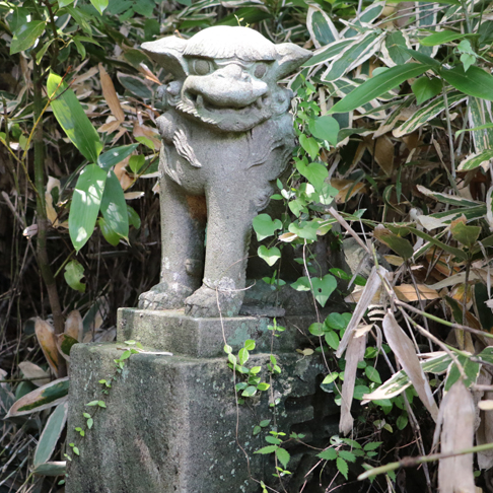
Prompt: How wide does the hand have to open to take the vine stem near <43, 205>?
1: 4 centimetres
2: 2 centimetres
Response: 2

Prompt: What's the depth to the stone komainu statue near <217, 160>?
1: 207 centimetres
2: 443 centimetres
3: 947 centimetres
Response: 1

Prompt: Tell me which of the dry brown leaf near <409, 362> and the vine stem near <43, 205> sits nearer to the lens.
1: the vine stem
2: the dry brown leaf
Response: 2

